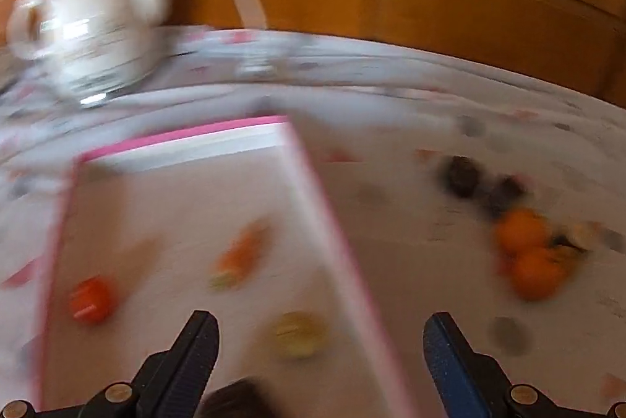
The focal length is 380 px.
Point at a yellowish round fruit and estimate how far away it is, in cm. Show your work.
Location: (297, 334)
Endpoints: (299, 311), (299, 359)
Span in the image = 359 − 311 = 48 px
Real span ≈ 2.6 cm
Depth = focal length × real span / span in the image = 380 × 2.6 / 48 = 20.6 cm
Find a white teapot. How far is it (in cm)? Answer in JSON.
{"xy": [93, 31], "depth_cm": 34.2}
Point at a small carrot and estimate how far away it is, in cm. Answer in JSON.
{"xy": [242, 252], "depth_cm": 23.5}
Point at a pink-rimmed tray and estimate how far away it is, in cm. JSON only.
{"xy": [323, 205], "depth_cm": 25.2}
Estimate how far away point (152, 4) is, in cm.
38.2
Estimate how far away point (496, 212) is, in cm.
30.7
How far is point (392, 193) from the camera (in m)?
0.32
